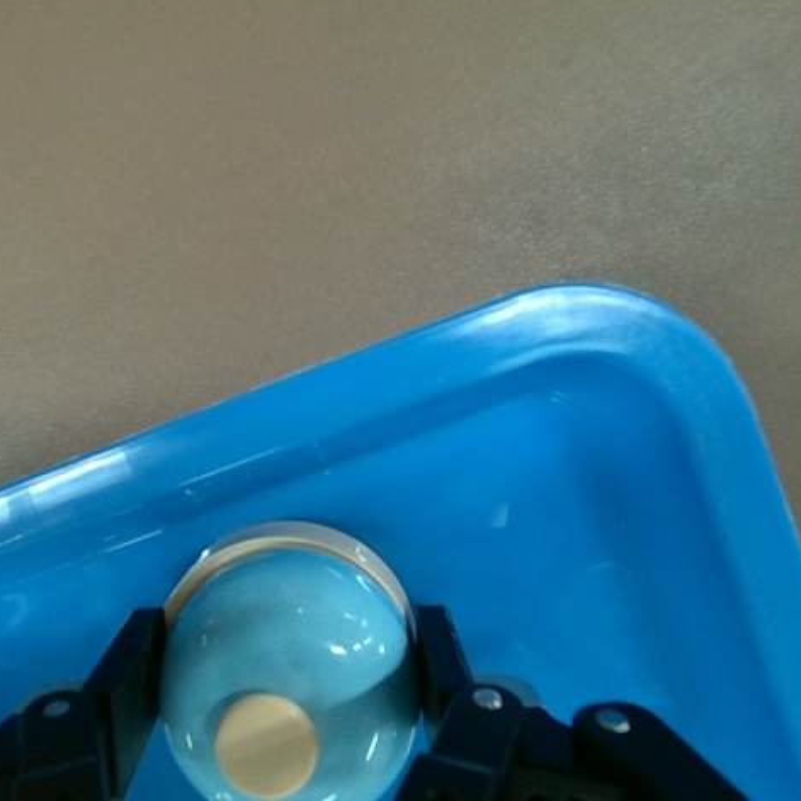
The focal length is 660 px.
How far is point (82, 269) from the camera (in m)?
0.17
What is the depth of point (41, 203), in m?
0.17
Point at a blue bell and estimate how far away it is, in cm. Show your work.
Pixel: (286, 657)
Edge pixels: (162, 661), (415, 661)
Span in pixels = 415 - 162 = 253 px
Real span ≈ 5.3 cm
Distance = focal length * real span / span in pixels = 660 * 5.3 / 253 = 13.8 cm
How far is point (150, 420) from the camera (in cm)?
16.8
